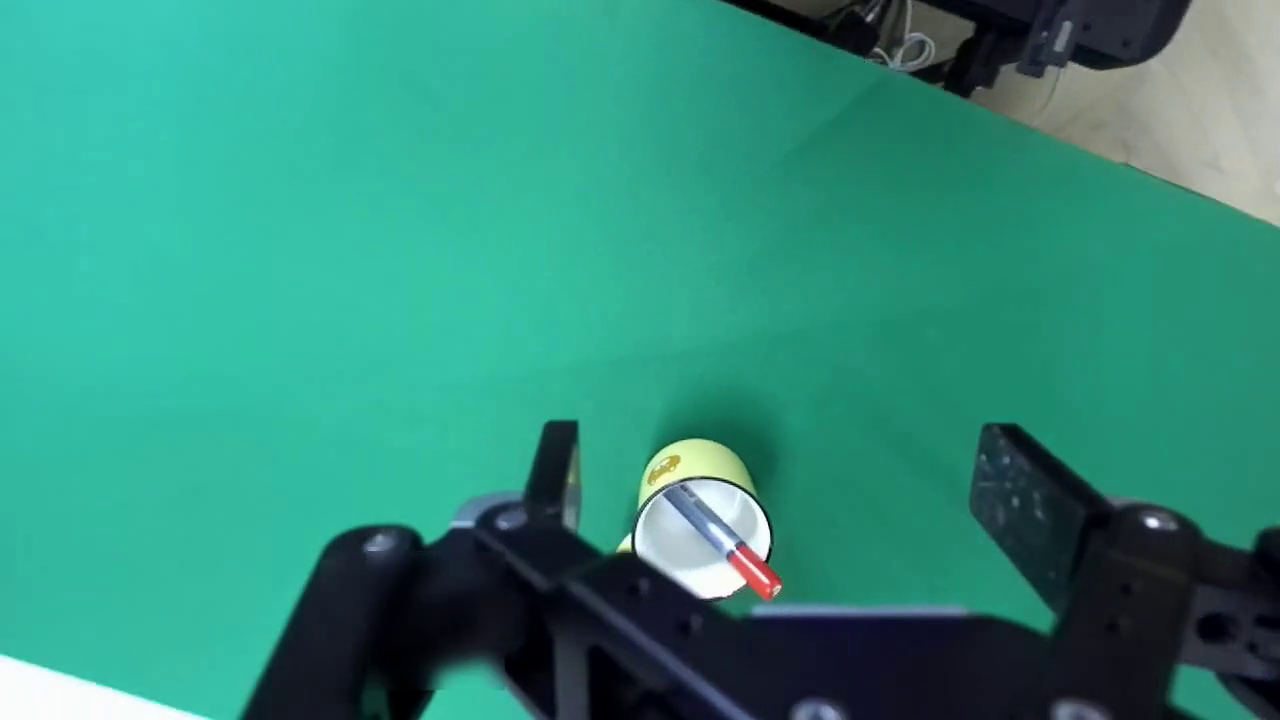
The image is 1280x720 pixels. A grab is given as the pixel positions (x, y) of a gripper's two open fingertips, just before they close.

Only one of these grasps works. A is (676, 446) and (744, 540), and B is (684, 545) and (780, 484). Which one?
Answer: B

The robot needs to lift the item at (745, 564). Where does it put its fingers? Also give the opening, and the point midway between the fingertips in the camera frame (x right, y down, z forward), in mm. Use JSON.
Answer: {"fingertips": [[688, 541], [754, 456]], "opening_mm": 80, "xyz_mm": [54, 96, 518]}

